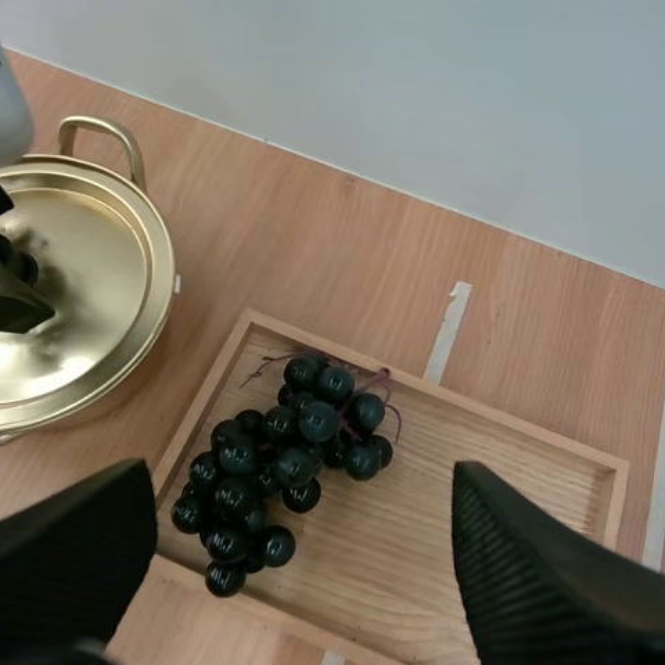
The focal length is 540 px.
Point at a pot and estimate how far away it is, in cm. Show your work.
Location: (93, 232)
Endpoints: (0, 445), (126, 129)
Size in the image = sqrt((126 - 0)^2 + (445 - 129)^2) = 340 px
Physical size ≈ 18.8 cm
Distance = focal length * physical size / size in the image = 540 * 18.8 / 340 = 29.9 cm
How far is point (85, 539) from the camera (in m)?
0.09
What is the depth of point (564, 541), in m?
0.08
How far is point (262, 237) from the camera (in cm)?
39.8
